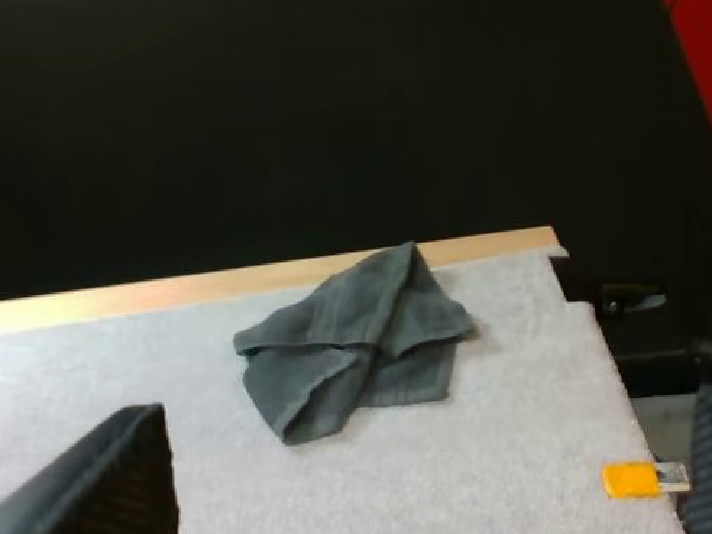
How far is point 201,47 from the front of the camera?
1.245 m

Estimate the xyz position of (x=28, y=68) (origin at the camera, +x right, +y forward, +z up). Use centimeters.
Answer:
(-45.8, 125.7, 27.8)

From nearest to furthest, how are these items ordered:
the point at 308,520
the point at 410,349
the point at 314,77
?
1. the point at 308,520
2. the point at 410,349
3. the point at 314,77

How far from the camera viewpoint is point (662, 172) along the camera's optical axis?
4.601 ft

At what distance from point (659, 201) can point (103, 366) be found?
988mm

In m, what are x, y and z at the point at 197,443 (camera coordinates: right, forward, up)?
(-0.121, 0.681, -0.135)

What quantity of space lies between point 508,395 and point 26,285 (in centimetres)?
102.1

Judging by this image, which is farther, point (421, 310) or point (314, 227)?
point (314, 227)

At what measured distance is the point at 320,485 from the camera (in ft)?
2.063

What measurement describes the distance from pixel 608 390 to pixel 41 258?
1.037 metres

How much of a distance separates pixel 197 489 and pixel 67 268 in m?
0.889

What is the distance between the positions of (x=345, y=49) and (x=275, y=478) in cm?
77.0

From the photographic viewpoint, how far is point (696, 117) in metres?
1.350

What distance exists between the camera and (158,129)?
131.4 cm

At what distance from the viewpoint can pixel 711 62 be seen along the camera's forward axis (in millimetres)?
1313

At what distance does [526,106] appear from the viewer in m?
1.321

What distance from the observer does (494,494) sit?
600 mm

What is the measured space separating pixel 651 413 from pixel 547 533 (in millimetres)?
1167

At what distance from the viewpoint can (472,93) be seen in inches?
51.33

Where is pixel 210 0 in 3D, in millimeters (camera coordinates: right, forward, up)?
(-197, 1207, 362)

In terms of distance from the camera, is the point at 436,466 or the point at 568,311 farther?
the point at 568,311

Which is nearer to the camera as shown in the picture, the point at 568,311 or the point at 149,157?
the point at 568,311

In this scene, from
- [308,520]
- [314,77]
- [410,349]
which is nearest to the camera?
[308,520]
